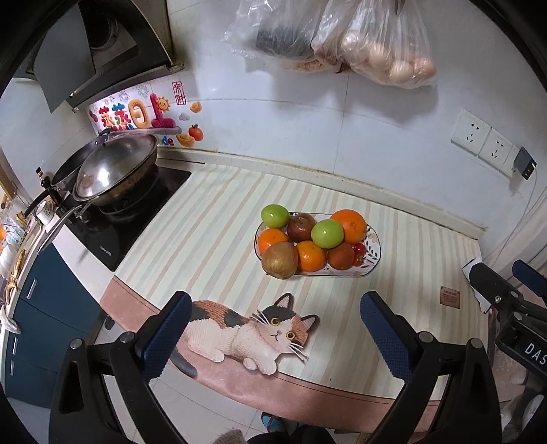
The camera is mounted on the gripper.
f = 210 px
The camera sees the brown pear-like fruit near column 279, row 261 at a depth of 34.2cm.
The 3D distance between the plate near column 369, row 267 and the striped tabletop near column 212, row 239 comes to 35.7cm.
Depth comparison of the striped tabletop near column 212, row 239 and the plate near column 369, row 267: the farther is the striped tabletop.
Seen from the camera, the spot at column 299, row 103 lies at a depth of 41.8cm.
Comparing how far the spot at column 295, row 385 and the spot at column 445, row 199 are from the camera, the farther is the spot at column 445, row 199.
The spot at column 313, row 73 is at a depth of 34.6cm.
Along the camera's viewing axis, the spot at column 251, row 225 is 50.2cm out.
